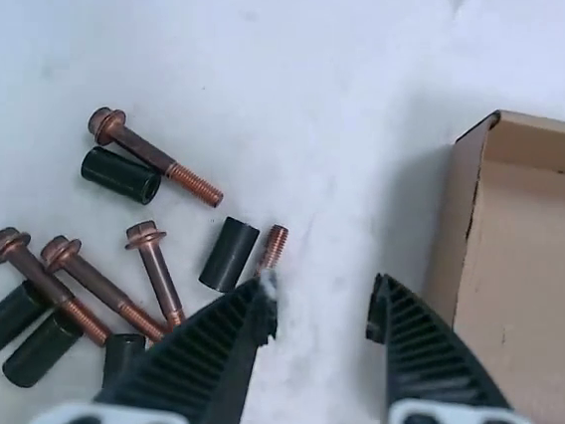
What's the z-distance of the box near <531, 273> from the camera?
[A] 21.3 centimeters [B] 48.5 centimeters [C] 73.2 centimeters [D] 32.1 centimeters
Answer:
[A] 21.3 centimeters
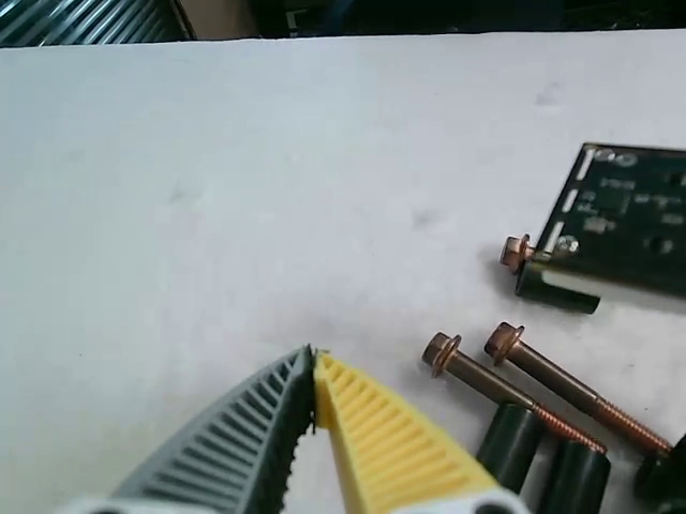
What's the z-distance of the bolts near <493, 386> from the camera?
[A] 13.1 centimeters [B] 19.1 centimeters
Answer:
[B] 19.1 centimeters
